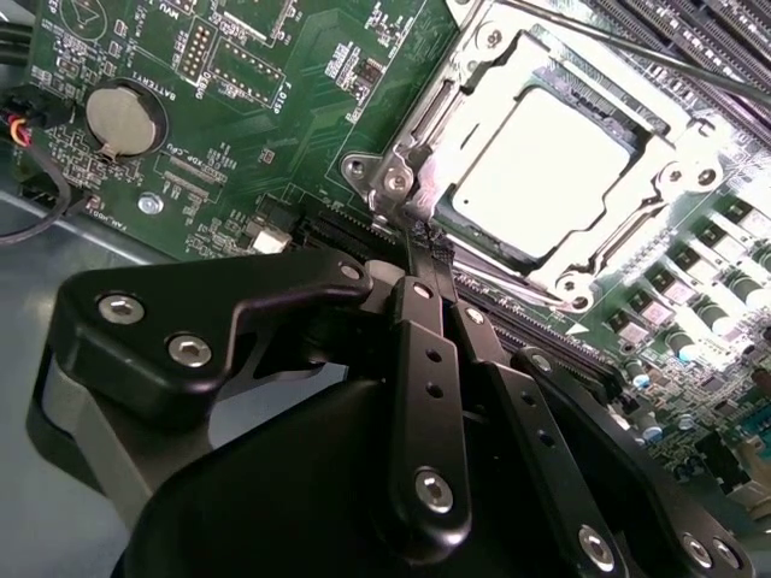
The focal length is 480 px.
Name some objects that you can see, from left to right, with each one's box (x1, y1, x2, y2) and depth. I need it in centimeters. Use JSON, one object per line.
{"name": "black cable", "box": [0, 143, 72, 247], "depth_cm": 14.2}
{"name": "green motherboard", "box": [29, 0, 771, 466], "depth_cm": 14.0}

